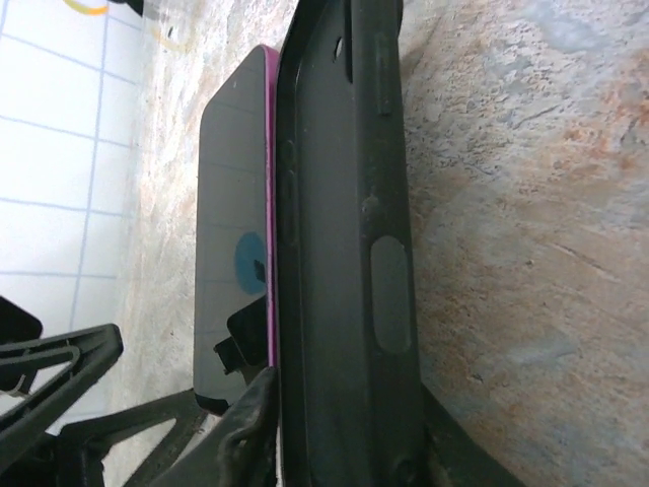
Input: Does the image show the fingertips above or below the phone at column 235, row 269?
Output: Below.
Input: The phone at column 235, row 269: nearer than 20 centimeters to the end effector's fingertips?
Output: Yes.
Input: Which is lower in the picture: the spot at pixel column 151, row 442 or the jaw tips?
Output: The spot at pixel column 151, row 442.
